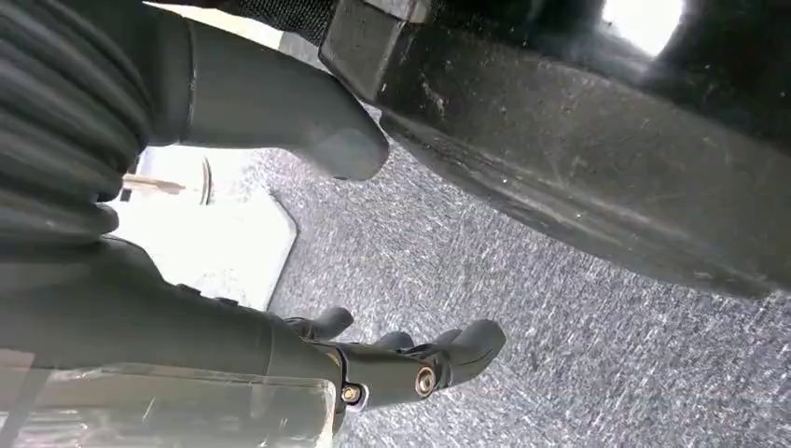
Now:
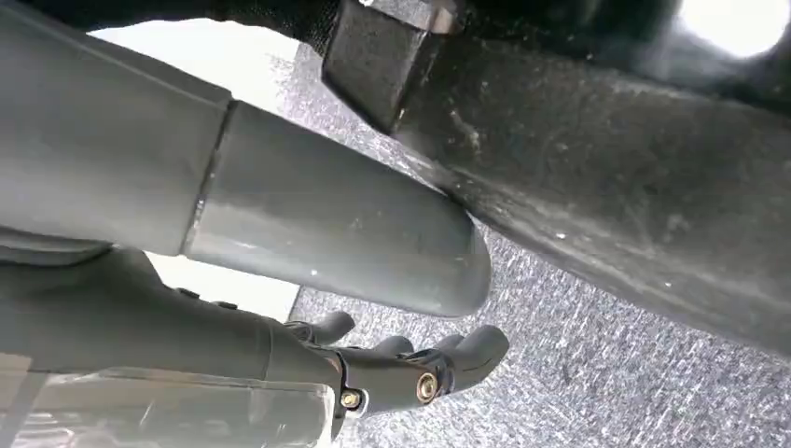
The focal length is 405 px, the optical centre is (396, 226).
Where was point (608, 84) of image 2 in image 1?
[534, 63]
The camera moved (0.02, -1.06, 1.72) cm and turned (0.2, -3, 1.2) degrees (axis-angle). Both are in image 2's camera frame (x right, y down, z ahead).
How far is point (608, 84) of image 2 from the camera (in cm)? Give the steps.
Match in image 1: (534, 63)
Lens distortion: small
Corrected for the turn = (534, 63) rotated by (-0.2, 3, -1.2) degrees = (554, 58)
Disparity in x = 554 - 608 = -54 px
Pixels from centre = 554 - 396 = 158 px
Depth = (focal length * move right - pixels from centre * move ahead) / disparity = (405 * 0.02 - 158 * 1.72) / (-54) = (8.1 - 271.76) / (-54) = -263.66 / (-54) = 4.9 cm
